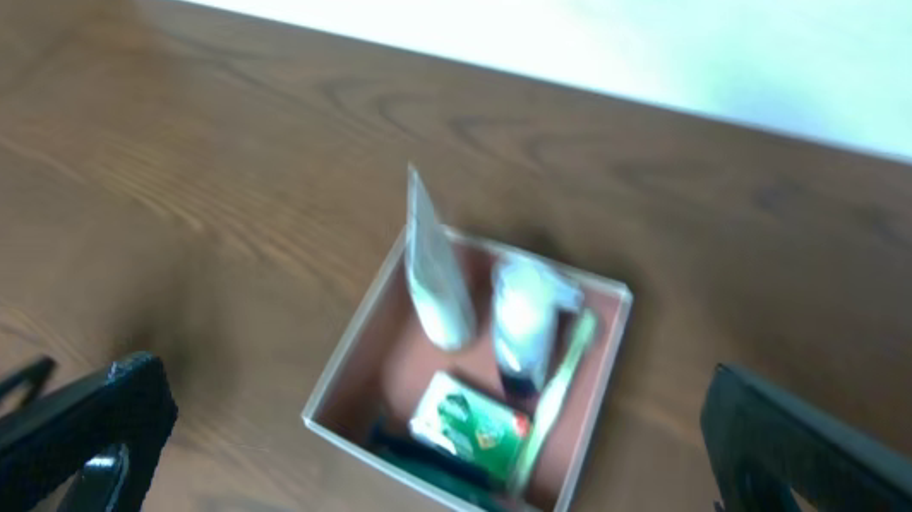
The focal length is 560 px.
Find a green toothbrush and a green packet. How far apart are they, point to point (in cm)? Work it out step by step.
Green toothbrush: pixel (549, 403), depth ≈ 46.2 cm
Green packet: pixel (462, 423), depth ≈ 45.2 cm
Gap across the image ≈ 7.5 cm
Depth gap = 46.2 - 45.2 = 1.0 cm
Straight-line distance = sqrt(gap across the image^2 + depth gap^2) = sqrt(7.5^2 + 1.0^2) = 7.6 cm
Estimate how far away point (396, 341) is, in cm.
52.7
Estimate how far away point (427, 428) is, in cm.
45.5
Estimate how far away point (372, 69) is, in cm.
76.2
